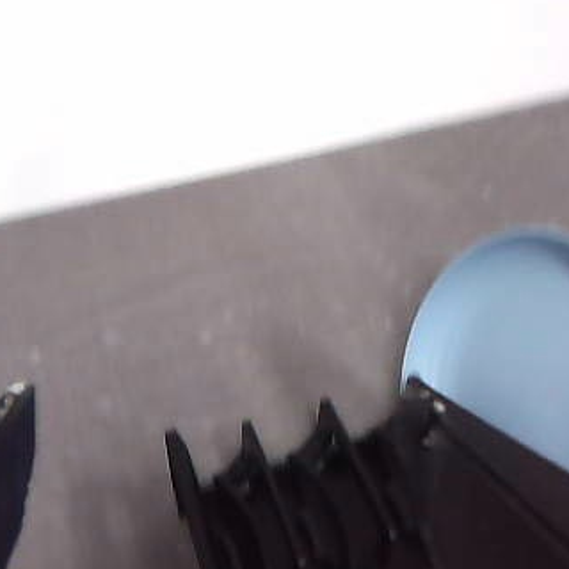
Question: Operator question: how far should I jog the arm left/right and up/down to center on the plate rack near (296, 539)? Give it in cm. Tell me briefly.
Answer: 4.3 centimeters right and 24.3 centimeters down should do it.

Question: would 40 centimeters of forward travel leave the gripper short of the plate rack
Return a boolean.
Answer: false

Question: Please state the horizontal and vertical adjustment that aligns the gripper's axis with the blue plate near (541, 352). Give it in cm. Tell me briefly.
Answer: You'd move 19.9 centimeters right and 16.6 centimeters down.

